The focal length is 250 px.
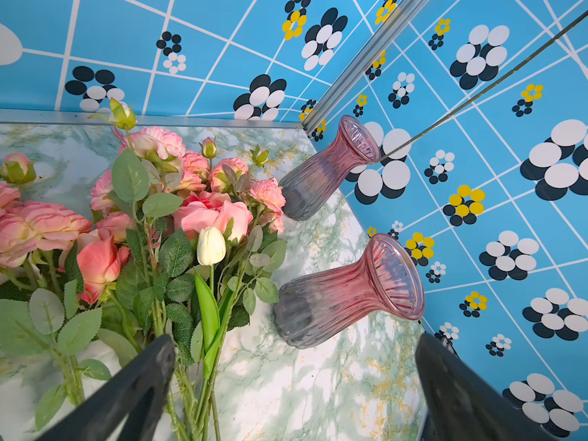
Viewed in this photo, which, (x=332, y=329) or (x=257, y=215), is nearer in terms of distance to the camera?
(x=332, y=329)

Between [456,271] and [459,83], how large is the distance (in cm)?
43.6

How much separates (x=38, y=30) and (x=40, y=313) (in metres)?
0.315

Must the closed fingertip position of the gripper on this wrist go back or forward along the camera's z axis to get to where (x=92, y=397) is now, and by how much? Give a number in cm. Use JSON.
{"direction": "back", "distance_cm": 3.3}

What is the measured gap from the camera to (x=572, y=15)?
441 millimetres

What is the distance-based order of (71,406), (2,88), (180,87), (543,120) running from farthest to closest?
(543,120)
(180,87)
(2,88)
(71,406)

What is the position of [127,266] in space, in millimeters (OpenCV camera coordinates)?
(-192, 49, 285)

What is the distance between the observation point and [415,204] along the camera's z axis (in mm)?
690

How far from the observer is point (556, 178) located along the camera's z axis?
1.660 feet

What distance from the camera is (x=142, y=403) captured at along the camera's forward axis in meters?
0.083

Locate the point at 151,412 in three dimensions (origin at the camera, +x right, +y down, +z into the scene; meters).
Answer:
(-0.048, 0.060, 0.085)

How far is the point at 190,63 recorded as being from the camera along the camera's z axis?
432 millimetres

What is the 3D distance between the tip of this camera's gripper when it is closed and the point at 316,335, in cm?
29.2

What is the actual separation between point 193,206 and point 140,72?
25.4 cm

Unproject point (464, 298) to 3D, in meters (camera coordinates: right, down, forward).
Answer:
(0.448, 0.192, 0.668)

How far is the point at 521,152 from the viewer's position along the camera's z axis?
0.531 m

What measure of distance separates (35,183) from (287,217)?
15.85 inches

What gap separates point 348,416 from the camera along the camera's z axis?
427 mm

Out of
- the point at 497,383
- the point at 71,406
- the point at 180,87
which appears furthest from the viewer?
the point at 497,383

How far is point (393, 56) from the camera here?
25.14 inches

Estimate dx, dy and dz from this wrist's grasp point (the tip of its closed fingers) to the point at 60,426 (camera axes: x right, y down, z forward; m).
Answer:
(-0.052, -0.002, -0.040)

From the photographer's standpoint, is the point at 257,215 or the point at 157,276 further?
the point at 257,215

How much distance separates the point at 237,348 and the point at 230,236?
0.153 meters

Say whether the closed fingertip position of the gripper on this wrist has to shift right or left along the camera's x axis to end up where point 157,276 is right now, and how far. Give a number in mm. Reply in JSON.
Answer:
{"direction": "left", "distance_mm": 157}

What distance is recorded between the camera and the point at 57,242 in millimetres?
242

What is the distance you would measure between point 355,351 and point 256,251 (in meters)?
0.293
